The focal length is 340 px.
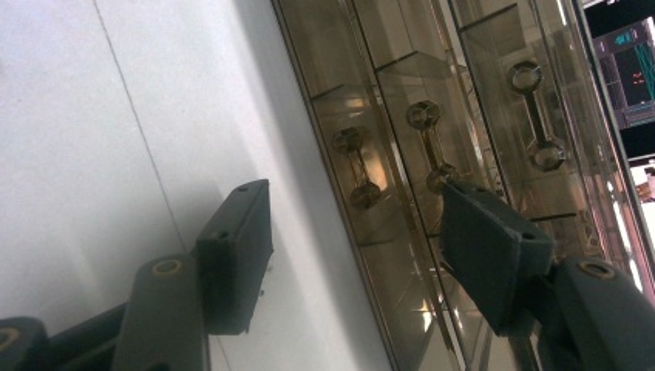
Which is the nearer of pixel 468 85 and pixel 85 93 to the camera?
pixel 85 93

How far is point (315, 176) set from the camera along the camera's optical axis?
0.494ft

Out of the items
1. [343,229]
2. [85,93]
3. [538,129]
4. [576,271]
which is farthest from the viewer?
[343,229]

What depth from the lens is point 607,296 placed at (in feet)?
0.182

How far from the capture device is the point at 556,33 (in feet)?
0.332

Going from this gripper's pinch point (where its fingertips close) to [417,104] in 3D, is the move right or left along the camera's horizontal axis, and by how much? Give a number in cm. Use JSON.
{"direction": "right", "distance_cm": 2.4}

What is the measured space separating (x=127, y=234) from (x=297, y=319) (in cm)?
6.8

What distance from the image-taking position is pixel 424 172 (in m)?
0.132

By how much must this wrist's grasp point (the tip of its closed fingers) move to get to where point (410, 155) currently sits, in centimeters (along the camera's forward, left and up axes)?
(2.2, -2.4, 1.8)

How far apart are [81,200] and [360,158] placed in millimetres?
100

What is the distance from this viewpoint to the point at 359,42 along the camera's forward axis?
136mm

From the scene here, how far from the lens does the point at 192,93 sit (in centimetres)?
10.7

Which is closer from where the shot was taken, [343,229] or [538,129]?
[538,129]

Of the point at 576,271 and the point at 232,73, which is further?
the point at 232,73

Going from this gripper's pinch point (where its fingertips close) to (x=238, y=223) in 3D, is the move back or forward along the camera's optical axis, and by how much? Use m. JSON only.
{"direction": "back", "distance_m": 0.042}

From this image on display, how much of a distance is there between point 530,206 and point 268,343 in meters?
0.101

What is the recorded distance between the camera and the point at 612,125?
0.324 ft

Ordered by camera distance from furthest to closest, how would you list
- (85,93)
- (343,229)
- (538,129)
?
(343,229) > (538,129) > (85,93)

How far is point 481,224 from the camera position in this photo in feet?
0.261

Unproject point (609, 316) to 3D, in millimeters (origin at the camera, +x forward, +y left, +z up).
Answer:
(51, -44, -20)

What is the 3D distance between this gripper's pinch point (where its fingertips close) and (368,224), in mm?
42

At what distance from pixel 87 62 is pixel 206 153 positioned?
0.125 feet

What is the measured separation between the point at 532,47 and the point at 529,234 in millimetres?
69

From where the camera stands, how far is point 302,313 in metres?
0.127

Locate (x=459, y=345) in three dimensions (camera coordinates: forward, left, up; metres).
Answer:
(0.144, -0.057, -0.069)

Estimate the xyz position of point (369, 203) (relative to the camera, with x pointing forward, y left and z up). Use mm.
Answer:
(149, -19, -8)
